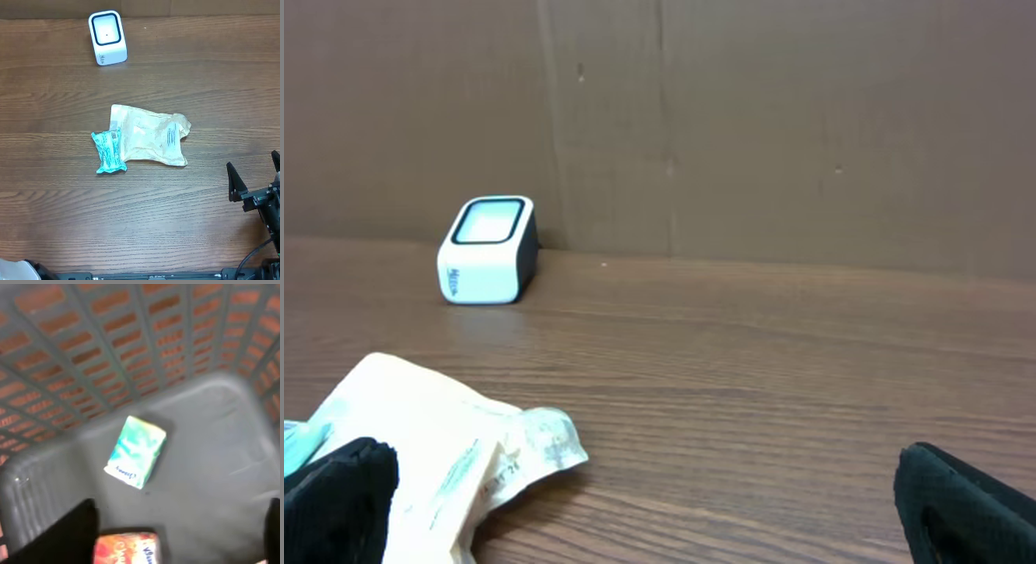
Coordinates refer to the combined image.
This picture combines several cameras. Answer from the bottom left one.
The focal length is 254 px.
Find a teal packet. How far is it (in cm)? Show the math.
Location: (135, 451)
Edges: (123, 481), (149, 423)
Span in pixels = √((149 - 123)² + (481 - 423)²) = 64 px
Actual span ≈ 7.6 cm
Distance = focal length · actual span / span in pixels = 254 · 7.6 / 64 = 30.2 cm
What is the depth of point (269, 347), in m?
0.249
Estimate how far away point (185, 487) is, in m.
0.320
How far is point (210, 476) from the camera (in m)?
0.320
